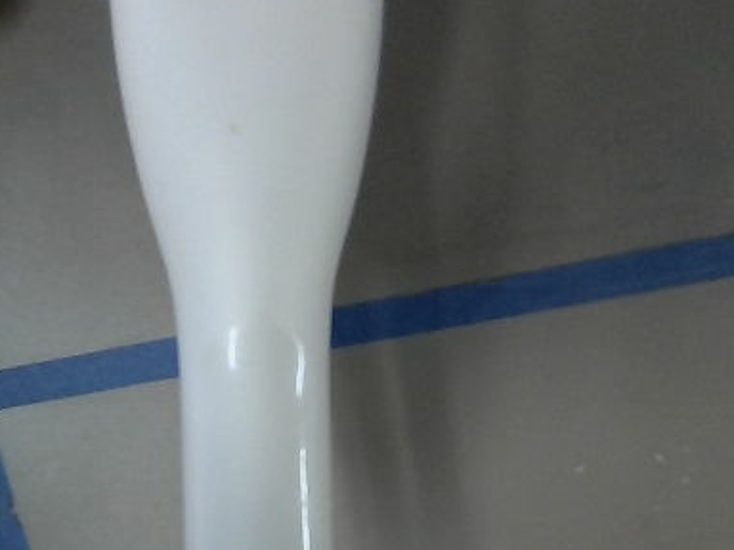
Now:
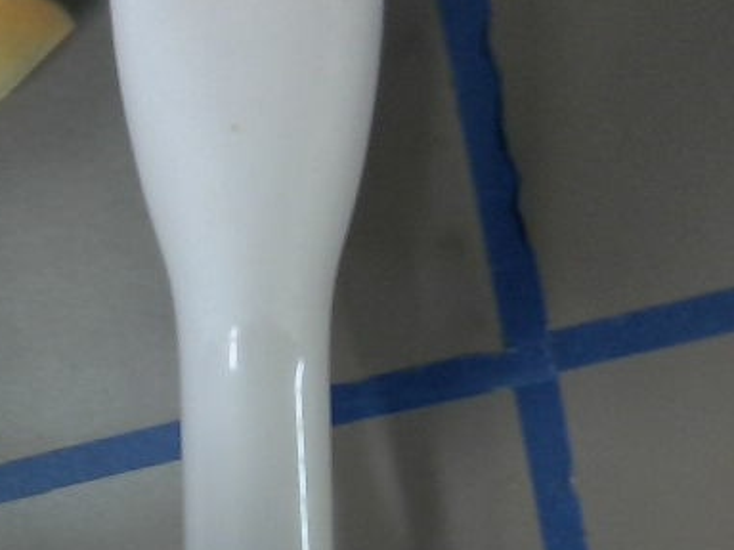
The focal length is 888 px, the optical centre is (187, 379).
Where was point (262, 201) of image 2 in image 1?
moved
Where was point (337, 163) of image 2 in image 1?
moved
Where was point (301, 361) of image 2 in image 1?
moved
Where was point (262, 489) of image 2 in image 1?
moved
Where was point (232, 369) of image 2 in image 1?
moved
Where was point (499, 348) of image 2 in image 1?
out of view
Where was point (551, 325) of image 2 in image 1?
out of view
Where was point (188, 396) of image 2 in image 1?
moved
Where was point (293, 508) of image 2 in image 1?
moved
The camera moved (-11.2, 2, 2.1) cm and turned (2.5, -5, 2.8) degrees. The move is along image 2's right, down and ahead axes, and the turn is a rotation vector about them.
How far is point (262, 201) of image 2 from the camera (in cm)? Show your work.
Same point in image 1: it moved, so can't triangulate
Depth by eye ~ 12.5 cm
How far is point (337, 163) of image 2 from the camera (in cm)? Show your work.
Same point in image 1: it moved, so can't triangulate
Depth by eye ~ 12.7 cm
